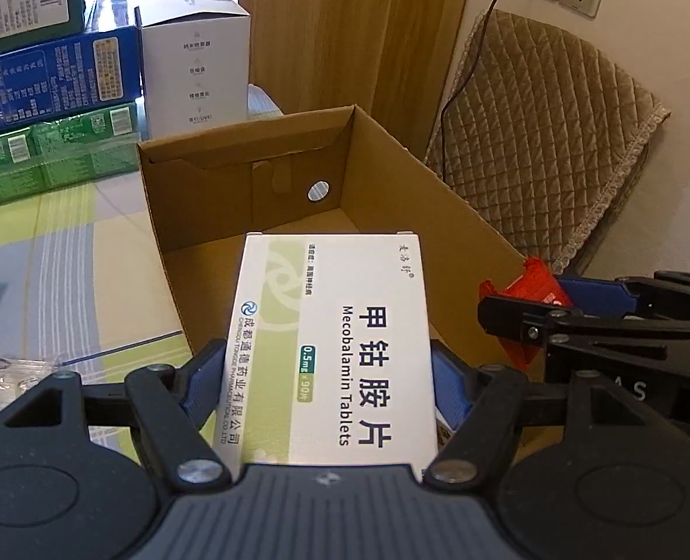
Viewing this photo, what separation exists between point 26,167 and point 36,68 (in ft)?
0.39

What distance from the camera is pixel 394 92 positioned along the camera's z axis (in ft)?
2.82

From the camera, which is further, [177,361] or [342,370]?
[177,361]

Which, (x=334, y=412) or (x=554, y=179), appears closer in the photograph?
(x=334, y=412)

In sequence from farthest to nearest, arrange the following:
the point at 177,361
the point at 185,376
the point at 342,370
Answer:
the point at 177,361 → the point at 342,370 → the point at 185,376

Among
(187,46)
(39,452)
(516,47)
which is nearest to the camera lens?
(39,452)

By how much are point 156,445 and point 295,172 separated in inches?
14.56

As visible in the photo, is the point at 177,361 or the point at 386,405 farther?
the point at 177,361

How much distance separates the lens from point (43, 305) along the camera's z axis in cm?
34.0

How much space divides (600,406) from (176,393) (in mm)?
101

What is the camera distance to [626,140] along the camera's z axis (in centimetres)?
53.2

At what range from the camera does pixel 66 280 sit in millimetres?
362

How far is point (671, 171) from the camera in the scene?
1.767ft

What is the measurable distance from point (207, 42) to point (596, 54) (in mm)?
583

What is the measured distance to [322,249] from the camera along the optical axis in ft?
0.53

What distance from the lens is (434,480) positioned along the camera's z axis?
62 mm

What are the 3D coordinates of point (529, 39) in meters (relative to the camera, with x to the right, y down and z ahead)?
(0.334, -0.417, 0.633)

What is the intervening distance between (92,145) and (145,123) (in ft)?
0.24

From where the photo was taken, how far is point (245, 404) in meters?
0.13

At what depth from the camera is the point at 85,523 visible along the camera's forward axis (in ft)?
0.15

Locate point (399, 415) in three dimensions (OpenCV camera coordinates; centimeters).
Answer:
(1.6, 4.1, 12.5)

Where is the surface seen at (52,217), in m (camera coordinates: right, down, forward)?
(-0.333, -0.064, 0.411)

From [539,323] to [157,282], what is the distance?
337 millimetres
